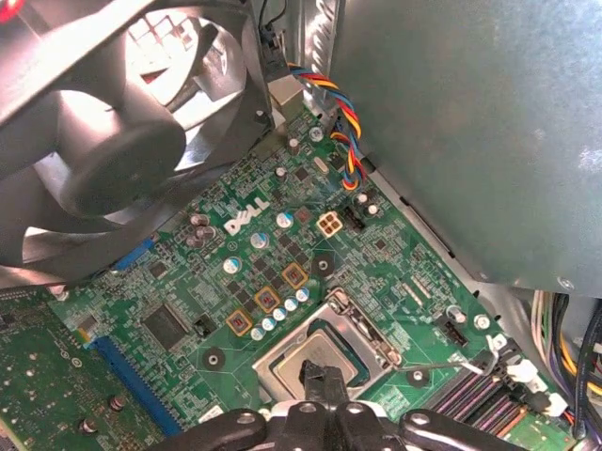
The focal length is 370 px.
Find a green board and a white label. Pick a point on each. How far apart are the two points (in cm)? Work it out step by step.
Green board: pixel (388, 268), depth ~ 19.7 cm
White label: pixel (243, 218), depth ~ 19.8 cm
Offset in the image plane ~ 8.1 cm
Depth offset = 19.8 - 19.7 = 0.1 cm
Distance = sqrt(offset in the image plane**2 + depth offset**2) = sqrt(8.1**2 + 0.1**2) = 8.1 cm
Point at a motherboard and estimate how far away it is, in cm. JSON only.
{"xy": [283, 270], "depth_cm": 19.1}
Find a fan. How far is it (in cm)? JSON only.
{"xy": [109, 147], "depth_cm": 8.6}
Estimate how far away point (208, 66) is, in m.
0.127
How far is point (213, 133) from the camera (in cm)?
13.8
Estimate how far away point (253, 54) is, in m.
0.095
